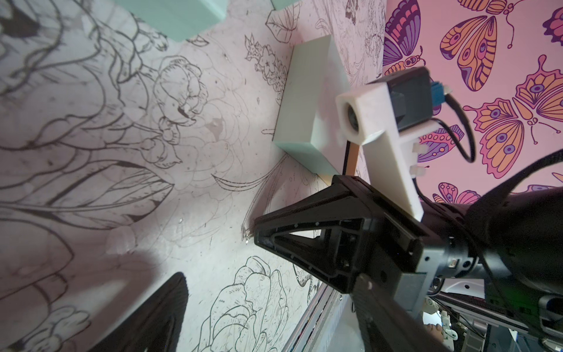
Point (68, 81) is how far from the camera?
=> Around 2.8 inches.
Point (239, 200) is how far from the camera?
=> Around 5.7 inches.
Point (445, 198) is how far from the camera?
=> Around 23.2 inches.
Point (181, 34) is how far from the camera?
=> Around 3.6 inches.
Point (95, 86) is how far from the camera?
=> Around 3.0 inches.
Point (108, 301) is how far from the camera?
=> Around 3.4 inches.
